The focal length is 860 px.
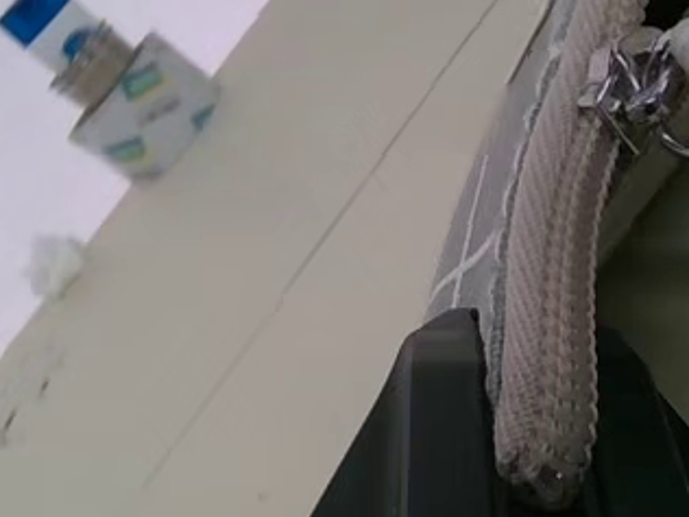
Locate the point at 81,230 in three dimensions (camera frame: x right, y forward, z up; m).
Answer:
(-0.198, 0.676, 0.021)

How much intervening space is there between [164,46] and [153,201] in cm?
10.0

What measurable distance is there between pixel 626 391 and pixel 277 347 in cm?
21.4

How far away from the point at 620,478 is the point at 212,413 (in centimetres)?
23.8

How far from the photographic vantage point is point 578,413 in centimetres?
6.6

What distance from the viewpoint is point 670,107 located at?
0.256ft

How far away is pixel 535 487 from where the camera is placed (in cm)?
6.5

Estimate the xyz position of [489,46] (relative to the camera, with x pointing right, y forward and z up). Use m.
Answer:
(0.049, 0.291, 0.072)

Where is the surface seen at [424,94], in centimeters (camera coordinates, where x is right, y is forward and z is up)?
(2.9, 31.0, 5.9)

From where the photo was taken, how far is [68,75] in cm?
54.2

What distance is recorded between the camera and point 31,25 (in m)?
0.530

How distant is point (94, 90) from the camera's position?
545 mm

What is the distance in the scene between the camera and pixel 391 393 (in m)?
0.074

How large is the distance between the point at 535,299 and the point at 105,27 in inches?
20.87

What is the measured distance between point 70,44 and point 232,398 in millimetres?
333

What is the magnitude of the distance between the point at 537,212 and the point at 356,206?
0.225 m

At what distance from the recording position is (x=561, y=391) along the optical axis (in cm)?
6.6

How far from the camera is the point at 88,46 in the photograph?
0.540m

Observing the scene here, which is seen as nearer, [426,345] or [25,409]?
[426,345]
